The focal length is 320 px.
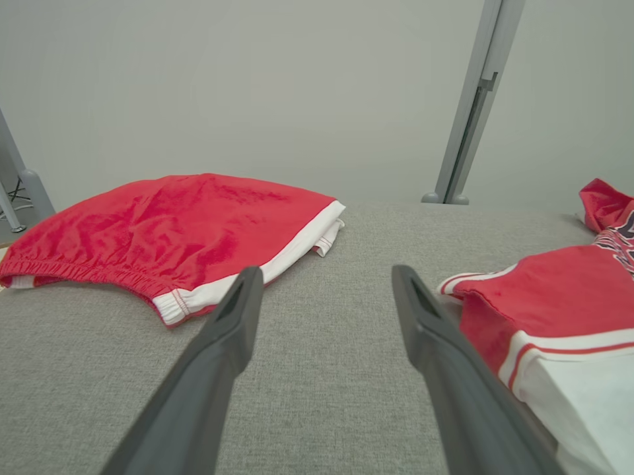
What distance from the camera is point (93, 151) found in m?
0.73

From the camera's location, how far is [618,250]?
0.26 m

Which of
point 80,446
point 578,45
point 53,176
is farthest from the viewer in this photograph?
point 53,176

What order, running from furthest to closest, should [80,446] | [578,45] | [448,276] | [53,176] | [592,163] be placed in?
[53,176]
[592,163]
[578,45]
[448,276]
[80,446]

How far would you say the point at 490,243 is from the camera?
336mm

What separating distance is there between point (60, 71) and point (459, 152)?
2.704 feet

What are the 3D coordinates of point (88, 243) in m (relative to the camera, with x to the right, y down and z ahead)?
(-0.208, 0.005, 0.302)

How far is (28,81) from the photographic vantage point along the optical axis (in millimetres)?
650

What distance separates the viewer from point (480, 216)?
0.41 m

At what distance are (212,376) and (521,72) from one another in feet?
2.48

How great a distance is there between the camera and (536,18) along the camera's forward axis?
1.809ft

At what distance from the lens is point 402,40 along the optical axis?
58.8 centimetres

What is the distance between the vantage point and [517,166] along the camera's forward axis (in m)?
0.70

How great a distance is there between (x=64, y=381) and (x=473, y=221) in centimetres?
41.2

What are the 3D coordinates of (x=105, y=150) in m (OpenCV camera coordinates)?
(-0.461, -0.191, 0.728)

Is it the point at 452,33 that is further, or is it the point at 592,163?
the point at 592,163

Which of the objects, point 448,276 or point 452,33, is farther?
point 452,33

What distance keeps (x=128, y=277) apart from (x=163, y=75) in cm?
53.5

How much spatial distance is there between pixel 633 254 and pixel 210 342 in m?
0.38

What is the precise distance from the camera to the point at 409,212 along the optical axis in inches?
16.31

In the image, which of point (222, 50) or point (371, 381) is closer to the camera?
point (371, 381)

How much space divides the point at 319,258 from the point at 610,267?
0.760 ft

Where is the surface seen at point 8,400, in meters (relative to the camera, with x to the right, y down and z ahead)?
(-0.188, 0.099, 0.192)
